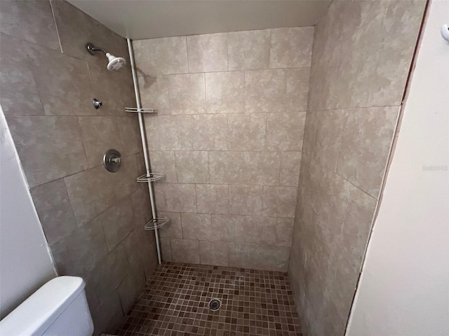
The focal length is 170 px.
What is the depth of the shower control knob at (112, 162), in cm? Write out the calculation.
Edges: (112, 148), (112, 172)
True size ≈ 17.0 cm
Size in the image = 172 - 148 = 24 px
Depth = focal length × true size / size in the image = 170 × 17.0 / 24 = 120.4 cm
